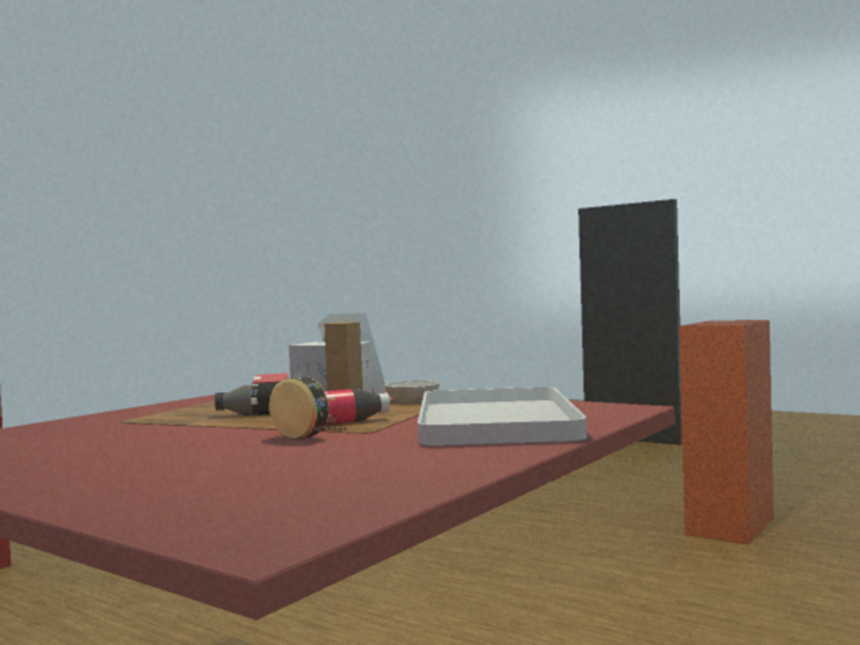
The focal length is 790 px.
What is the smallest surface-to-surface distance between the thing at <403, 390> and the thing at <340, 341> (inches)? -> 2.8
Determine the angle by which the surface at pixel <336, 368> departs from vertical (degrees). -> 0
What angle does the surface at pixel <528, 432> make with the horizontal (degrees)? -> 90
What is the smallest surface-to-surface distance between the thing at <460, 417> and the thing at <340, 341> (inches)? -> 4.0
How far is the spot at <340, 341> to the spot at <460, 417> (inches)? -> 9.2
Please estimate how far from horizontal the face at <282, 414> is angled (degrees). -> 90
